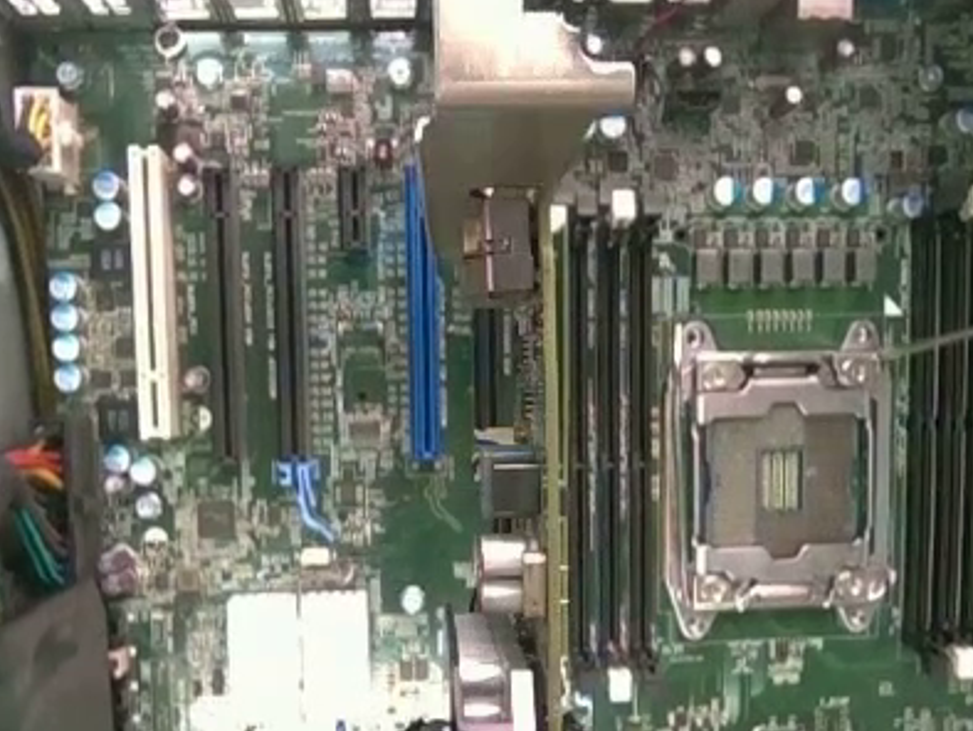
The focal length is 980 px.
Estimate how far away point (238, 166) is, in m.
0.299
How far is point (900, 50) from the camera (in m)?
0.310
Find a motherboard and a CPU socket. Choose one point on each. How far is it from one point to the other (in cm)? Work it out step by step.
Motherboard: at (803, 211), depth ≈ 31.1 cm
CPU socket: at (781, 435), depth ≈ 31.5 cm
Offset across the image ≈ 7.2 cm
Depth offset = 31.5 - 31.1 = 0.4 cm
Straight-line distance = √(offset across the image² + depth offset²) = √(7.2² + 0.4²) = 7.2 cm
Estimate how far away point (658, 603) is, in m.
0.319
